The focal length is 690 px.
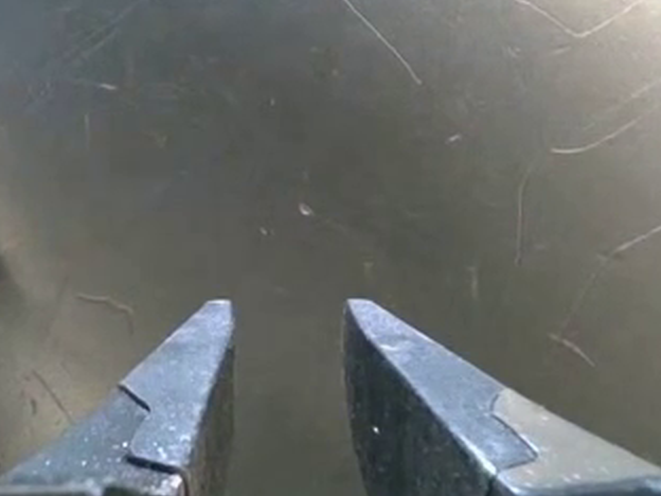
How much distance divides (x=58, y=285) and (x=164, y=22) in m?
0.125

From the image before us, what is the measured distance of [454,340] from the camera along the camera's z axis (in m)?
0.258

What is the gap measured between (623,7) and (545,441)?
0.920ft

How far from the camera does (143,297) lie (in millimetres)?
258

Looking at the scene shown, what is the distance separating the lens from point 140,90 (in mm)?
284

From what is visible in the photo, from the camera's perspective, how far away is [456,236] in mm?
270

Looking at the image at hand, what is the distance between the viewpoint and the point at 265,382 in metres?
0.251

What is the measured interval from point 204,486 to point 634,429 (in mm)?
220

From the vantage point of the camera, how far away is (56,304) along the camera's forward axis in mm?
256

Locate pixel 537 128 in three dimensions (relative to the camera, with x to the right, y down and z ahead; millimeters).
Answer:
(80, -48, 284)

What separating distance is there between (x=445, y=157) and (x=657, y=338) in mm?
99

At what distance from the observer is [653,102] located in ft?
0.947

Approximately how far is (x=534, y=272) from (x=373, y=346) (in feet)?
0.617

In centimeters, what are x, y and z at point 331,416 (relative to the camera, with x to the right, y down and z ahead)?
(-0.1, 5.9, 24.8)

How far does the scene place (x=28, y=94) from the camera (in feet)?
0.927

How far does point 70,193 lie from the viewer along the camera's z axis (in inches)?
10.62

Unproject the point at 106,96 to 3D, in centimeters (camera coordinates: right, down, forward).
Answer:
(-9.6, -6.5, 28.3)
